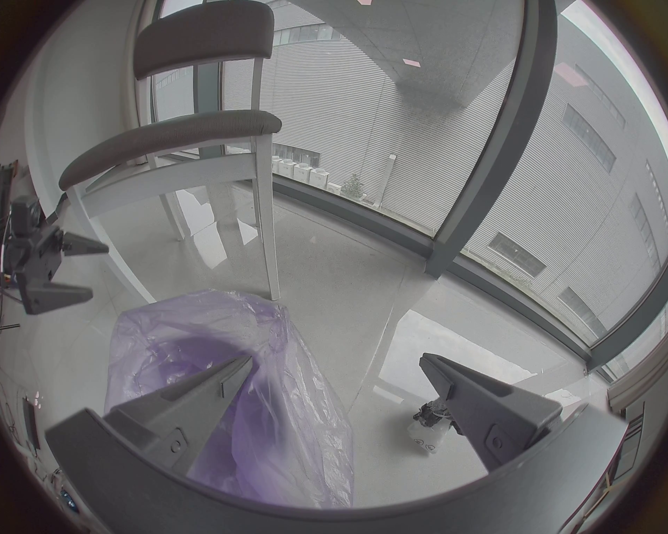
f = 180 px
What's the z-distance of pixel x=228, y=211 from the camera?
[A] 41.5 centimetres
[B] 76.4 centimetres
[B] 76.4 centimetres
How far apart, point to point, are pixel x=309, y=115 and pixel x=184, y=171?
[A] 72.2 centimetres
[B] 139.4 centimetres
[A] 72.2 centimetres
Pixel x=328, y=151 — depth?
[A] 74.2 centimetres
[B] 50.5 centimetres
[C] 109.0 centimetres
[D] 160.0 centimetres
[A] 74.2 centimetres
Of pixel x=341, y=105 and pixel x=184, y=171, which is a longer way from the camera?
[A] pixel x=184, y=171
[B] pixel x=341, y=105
[B] pixel x=341, y=105
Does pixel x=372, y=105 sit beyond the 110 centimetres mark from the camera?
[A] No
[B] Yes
[A] No
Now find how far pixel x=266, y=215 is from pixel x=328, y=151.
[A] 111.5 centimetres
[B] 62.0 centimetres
[B] 62.0 centimetres
